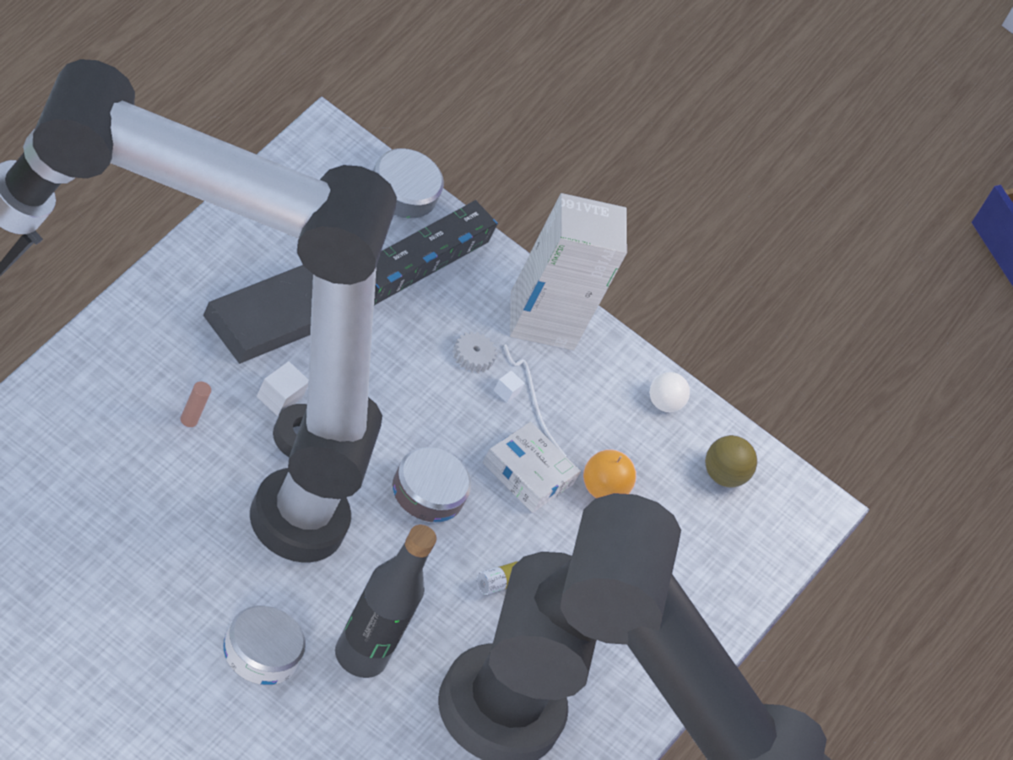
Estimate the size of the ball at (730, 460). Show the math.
Real size ≈ 5.9 cm
Opposite edges: (712, 442), (749, 479)
Apparent size = √((749 − 712)² + (479 − 442)²) = 52 px
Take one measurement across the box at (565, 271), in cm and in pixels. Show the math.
Real size ≈ 10.1 cm
Opposite edges: (530, 253), (605, 291)
Apparent size = √((605 − 530)² + (291 − 253)²) = 84 px
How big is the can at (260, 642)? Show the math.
Real size ≈ 8.4 cm
Opposite edges: (228, 627), (299, 662)
Apparent size = √((299 − 228)² + (662 − 627)²) = 79 px
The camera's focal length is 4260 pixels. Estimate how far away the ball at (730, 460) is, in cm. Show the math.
Depth = focal length × real size / apparent size = 4260 × 5.9 / 52 = 483.3 cm
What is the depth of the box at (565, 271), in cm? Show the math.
Depth = focal length × real size / apparent size = 4260 × 10.1 / 84 = 512.2 cm
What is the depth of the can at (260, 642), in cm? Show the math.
Depth = focal length × real size / apparent size = 4260 × 8.4 / 79 = 453.0 cm
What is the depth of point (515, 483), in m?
4.834
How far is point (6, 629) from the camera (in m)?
4.519
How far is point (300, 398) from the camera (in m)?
4.827
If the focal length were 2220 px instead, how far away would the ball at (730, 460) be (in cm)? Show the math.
Depth = focal length × real size / apparent size = 2220 × 5.9 / 52 = 251.9 cm
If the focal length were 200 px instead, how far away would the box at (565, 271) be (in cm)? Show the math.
Depth = focal length × real size / apparent size = 200 × 10.1 / 84 = 24.0 cm
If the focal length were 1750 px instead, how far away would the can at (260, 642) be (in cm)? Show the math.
Depth = focal length × real size / apparent size = 1750 × 8.4 / 79 = 186.1 cm
